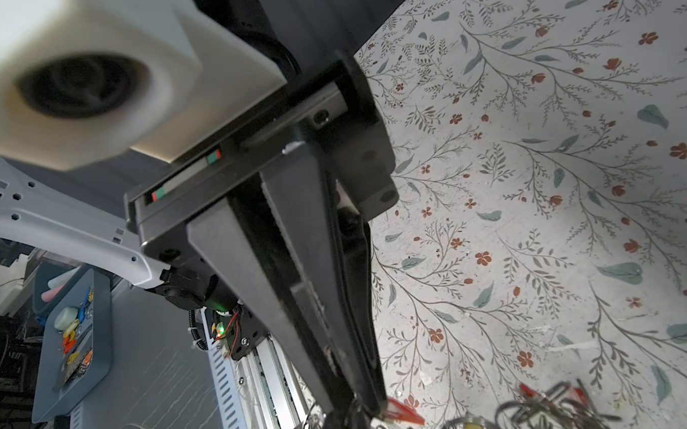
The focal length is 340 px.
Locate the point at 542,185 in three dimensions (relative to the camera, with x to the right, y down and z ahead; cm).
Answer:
(22.1, -2.9, 37.7)

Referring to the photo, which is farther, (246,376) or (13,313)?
(13,313)

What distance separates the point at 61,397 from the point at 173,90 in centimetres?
83.9

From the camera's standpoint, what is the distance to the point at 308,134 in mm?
118

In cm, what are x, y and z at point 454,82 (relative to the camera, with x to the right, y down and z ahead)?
(16.3, -18.0, 50.9)

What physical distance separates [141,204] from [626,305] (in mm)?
373

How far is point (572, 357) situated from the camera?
296mm

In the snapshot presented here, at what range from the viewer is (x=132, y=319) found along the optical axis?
68.9cm

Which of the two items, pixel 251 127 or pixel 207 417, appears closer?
pixel 251 127

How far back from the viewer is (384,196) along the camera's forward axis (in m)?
0.15

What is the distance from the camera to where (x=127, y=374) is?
0.62 metres

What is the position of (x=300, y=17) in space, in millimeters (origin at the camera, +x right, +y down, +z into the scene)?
(-81, -346, 668)

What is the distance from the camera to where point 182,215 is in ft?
0.38

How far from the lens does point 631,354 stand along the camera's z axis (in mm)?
276

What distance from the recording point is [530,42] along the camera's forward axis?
1.535 ft

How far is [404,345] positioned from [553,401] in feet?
0.49

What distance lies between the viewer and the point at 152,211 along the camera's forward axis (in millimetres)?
122

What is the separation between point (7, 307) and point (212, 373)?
99.2cm

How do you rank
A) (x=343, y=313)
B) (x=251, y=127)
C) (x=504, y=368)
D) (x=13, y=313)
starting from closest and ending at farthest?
(x=343, y=313) → (x=251, y=127) → (x=504, y=368) → (x=13, y=313)

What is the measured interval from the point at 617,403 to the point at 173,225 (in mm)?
352

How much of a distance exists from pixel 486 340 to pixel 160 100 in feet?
1.16

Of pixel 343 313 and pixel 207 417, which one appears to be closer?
pixel 343 313

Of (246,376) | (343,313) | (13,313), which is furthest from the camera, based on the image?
(13,313)
